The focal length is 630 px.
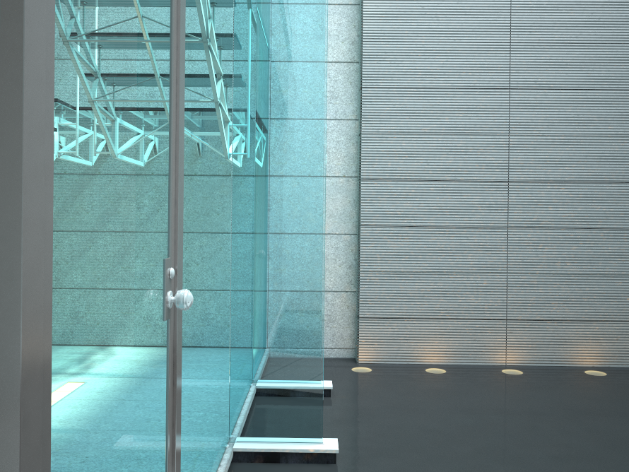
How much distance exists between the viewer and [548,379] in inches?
153

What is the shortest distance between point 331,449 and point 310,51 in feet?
5.18

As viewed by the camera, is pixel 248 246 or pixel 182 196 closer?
pixel 182 196

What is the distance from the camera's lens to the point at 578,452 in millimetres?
2651

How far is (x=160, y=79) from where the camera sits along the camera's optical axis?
4.50 ft

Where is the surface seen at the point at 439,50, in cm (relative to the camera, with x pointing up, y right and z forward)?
(125, 84, 420)

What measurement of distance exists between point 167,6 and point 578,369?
3.71 m

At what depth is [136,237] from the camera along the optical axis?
1206 mm

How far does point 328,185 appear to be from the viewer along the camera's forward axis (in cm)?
440

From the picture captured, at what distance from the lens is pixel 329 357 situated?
4.42 meters

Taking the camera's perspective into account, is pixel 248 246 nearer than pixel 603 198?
Yes

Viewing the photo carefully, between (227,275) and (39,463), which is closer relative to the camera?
(39,463)

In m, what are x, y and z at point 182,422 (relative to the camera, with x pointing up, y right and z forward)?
(-0.49, -0.34, 1.64)

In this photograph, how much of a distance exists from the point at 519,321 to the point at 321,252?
2237 millimetres

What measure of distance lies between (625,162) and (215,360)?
3.31 metres

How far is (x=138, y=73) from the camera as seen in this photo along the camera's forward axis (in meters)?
1.20

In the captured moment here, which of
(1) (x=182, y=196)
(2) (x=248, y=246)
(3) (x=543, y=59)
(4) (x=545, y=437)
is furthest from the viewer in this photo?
(3) (x=543, y=59)

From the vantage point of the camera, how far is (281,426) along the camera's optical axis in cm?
253

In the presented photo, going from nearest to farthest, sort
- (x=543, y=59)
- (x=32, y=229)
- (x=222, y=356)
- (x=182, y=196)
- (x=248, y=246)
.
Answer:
(x=32, y=229)
(x=182, y=196)
(x=222, y=356)
(x=248, y=246)
(x=543, y=59)

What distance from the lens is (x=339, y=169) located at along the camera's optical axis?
4398 mm

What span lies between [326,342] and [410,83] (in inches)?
73.7

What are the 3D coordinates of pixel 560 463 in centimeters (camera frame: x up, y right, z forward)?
(-91, 98, 253)

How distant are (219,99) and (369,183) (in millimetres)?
2176
